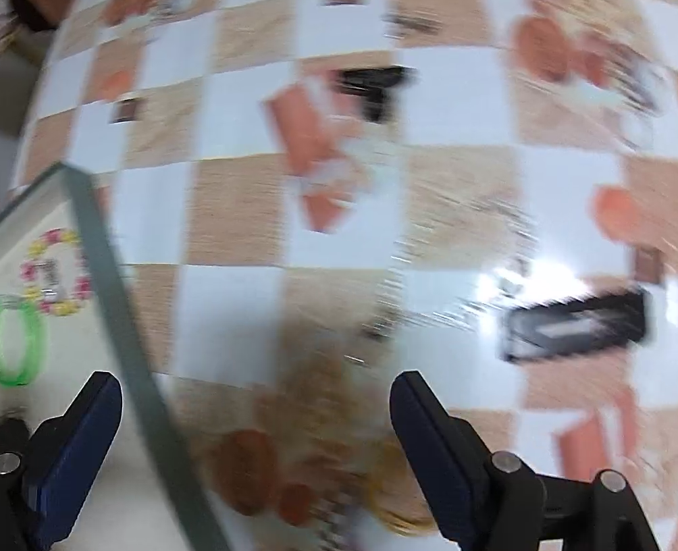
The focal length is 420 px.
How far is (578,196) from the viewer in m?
0.19

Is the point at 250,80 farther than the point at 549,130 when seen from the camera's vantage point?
Yes

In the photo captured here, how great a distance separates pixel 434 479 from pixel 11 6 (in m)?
0.92

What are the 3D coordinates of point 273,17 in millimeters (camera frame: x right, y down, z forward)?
(-37, -177, 245)

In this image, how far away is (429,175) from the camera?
209mm

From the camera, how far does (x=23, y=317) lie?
0.25 meters

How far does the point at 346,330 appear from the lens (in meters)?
0.21

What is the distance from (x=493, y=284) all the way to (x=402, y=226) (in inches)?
2.13

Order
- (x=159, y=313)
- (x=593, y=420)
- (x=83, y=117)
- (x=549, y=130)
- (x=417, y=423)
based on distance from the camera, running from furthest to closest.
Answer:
(x=83, y=117)
(x=159, y=313)
(x=549, y=130)
(x=593, y=420)
(x=417, y=423)

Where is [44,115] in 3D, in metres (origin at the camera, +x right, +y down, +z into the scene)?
(-0.255, -0.146, 0.282)

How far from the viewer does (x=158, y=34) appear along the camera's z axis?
0.27 m

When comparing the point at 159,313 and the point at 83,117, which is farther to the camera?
the point at 83,117

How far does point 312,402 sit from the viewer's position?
204 millimetres

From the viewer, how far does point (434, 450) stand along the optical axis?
0.08 m

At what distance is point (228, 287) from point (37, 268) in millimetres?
163

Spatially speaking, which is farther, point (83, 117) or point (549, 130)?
point (83, 117)

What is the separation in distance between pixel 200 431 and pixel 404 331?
12.5 cm

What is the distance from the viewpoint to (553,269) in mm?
188

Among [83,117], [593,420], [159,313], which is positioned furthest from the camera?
[83,117]

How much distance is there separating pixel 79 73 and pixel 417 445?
376 millimetres

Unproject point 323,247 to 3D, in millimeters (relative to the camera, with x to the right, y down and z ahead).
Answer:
(-8, -14, 215)

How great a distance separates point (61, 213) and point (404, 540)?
310 millimetres

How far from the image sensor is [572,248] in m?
0.19
